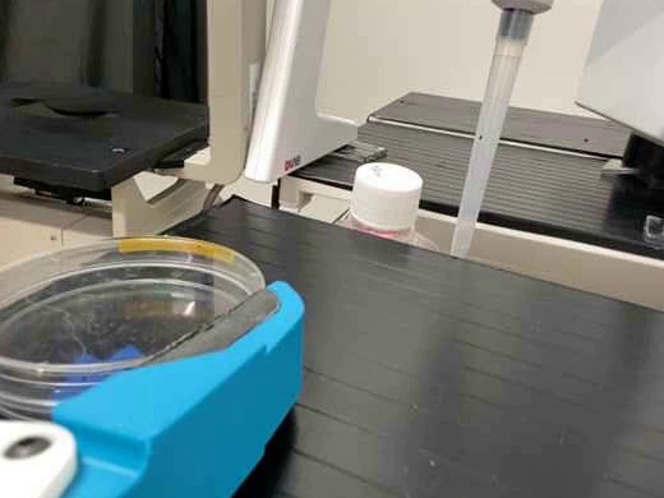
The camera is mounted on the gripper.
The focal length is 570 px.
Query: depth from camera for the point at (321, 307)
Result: 22.9 cm
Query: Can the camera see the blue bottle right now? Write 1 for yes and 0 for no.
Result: 0
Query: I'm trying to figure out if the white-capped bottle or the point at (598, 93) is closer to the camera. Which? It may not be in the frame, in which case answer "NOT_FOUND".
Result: The white-capped bottle
